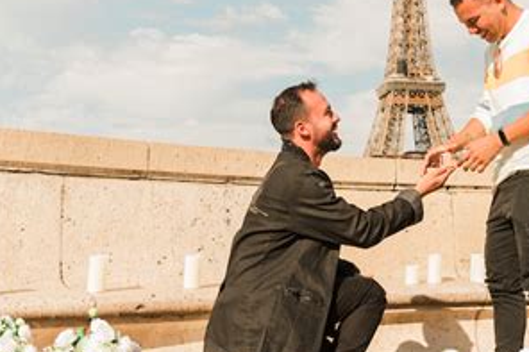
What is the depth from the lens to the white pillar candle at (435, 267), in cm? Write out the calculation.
Opposite edges: (434, 253), (434, 285)
Actual size across the line of sight ≈ 22.3 cm
Size in the image = 285 − 253 = 32 px
Focal length ≈ 770 px
Distance from the camera = focal length × actual size / size in the image = 770 × 22.3 / 32 = 536.6 cm
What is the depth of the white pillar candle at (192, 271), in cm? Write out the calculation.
Opposite edges: (192, 253), (190, 289)
Actual size across the line of sight ≈ 21.8 cm
Size in the image = √((192 − 190)² + (289 − 253)²) = 36 px
Distance from the camera = focal length × actual size / size in the image = 770 × 21.8 / 36 = 466.3 cm
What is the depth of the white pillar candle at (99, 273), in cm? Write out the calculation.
Opposite edges: (99, 253), (95, 293)
Actual size across the line of sight ≈ 23.1 cm
Size in the image = √((99 − 95)² + (293 − 253)²) = 40 px
Distance from the camera = focal length × actual size / size in the image = 770 × 23.1 / 40 = 444.7 cm
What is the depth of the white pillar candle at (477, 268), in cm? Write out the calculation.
Opposite edges: (477, 253), (477, 283)
Actual size across the line of sight ≈ 21.3 cm
Size in the image = 283 − 253 = 30 px
Distance from the camera = focal length × actual size / size in the image = 770 × 21.3 / 30 = 546.7 cm
